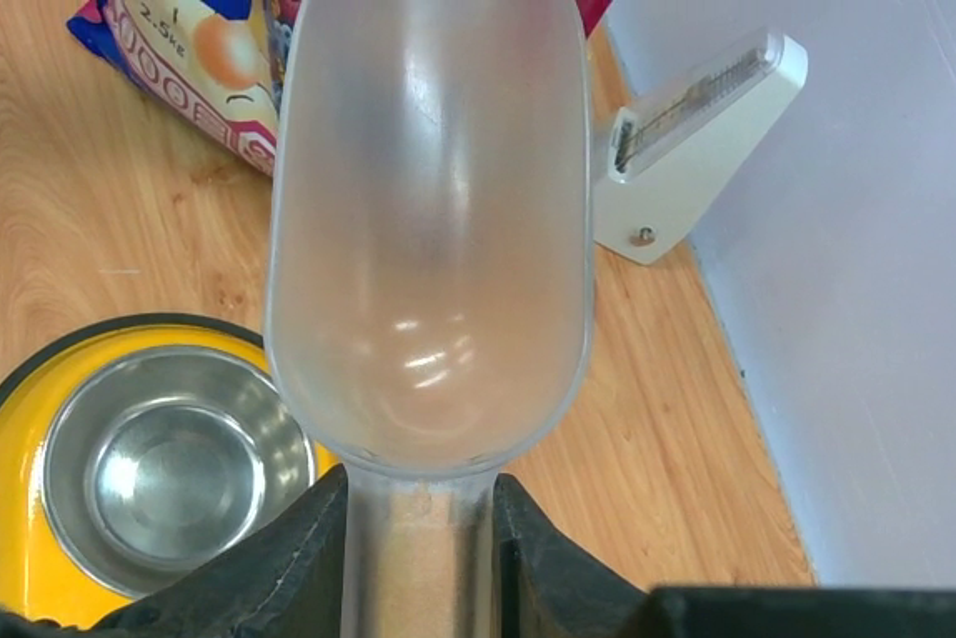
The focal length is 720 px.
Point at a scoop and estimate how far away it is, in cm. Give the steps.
Location: (430, 195)
Edges: (285, 399), (570, 399)
Size in the image = 570 - 285 = 285 px
True size ≈ 5.3 cm
Distance = focal length · true size / size in the image = 720 · 5.3 / 285 = 13.4 cm
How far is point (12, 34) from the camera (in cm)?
45.2
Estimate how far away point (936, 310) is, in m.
0.52
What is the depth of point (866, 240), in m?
0.55
